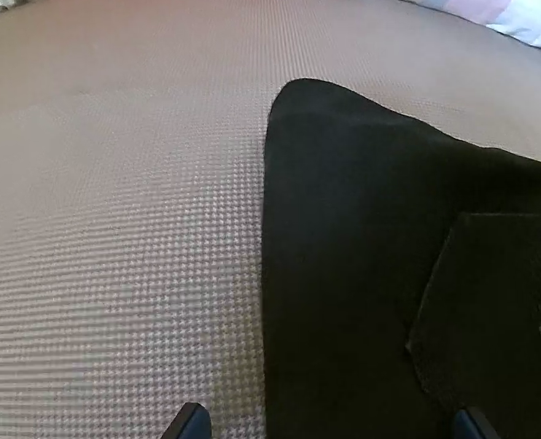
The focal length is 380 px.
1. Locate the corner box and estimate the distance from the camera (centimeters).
no corner box visible
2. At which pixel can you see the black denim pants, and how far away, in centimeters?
(389, 320), 11.9 cm
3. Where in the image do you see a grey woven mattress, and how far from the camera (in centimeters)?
(51, 258), 15.2 cm
